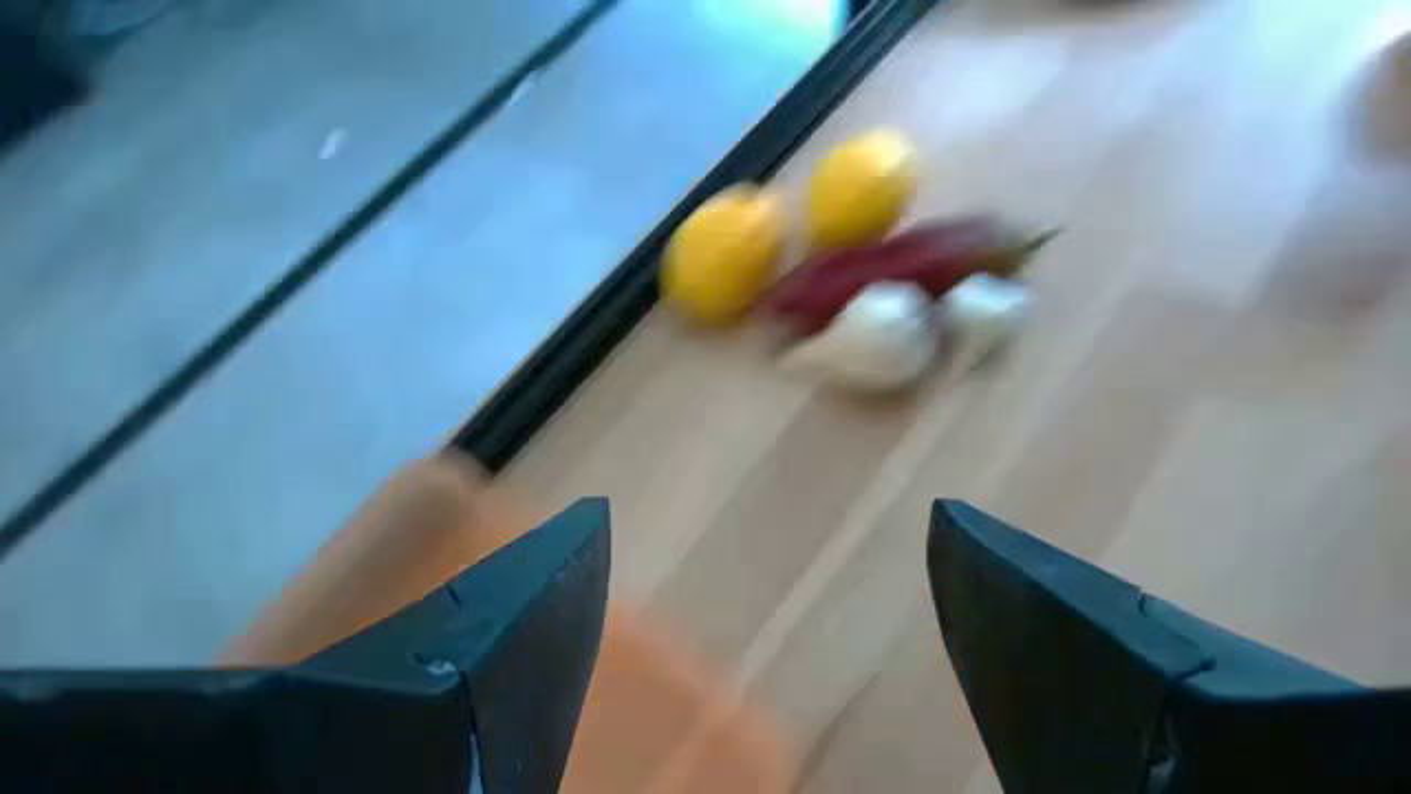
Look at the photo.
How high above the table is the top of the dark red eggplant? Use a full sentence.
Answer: Measured up from the table, the highest point of the dark red eggplant is at 1.3 inches.
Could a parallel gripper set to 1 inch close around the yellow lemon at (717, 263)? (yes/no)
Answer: No.
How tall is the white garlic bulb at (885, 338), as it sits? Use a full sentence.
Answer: In this pose, the height of the white garlic bulb at (885, 338) is 1.5 inches.
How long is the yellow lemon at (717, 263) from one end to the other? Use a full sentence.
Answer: The true length of the yellow lemon at (717, 263), not its pixel size, is 2.8 inches.
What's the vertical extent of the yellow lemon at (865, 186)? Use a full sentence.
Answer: In this pose, the height of the yellow lemon at (865, 186) is 1.7 inches.
